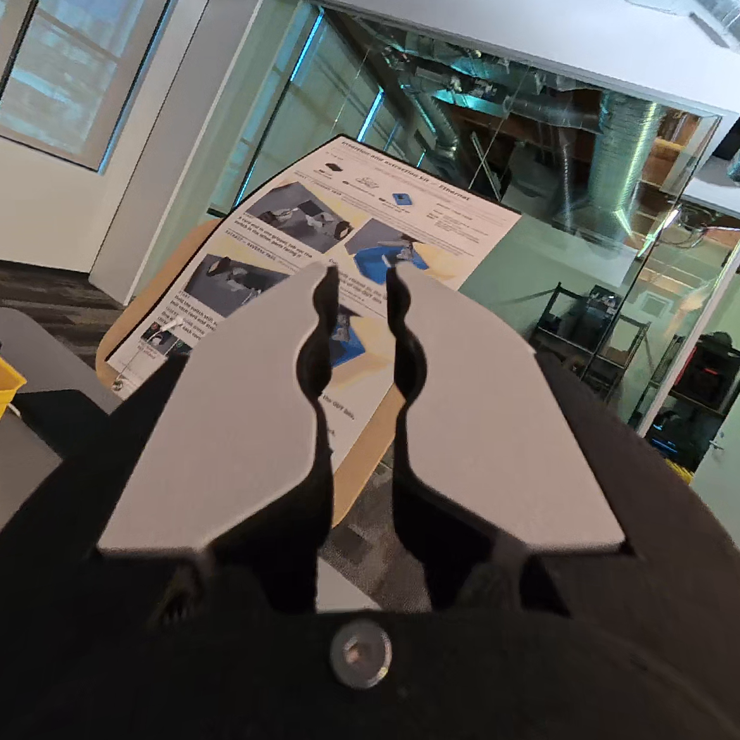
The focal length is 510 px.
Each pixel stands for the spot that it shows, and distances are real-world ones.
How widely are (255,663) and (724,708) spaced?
0.046 meters

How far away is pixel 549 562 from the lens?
0.066m

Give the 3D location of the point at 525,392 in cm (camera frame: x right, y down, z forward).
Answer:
(2.6, 0.3, 8.8)

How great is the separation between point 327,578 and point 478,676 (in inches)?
25.87

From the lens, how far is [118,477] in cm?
7.6

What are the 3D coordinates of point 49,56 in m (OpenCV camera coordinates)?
(-1.820, -1.778, 2.643)

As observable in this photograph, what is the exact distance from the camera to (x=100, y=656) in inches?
2.16

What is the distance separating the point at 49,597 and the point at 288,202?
0.587m

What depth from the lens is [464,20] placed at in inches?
104.46

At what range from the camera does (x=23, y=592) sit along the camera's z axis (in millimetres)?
63

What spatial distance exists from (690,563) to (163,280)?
605 millimetres

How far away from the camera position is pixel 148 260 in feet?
11.244

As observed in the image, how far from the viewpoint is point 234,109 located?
3462mm

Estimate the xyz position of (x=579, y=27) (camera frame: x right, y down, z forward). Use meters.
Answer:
(1.098, -1.802, 2.442)

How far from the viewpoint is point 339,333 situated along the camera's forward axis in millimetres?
523

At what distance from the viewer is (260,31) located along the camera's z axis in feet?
10.817
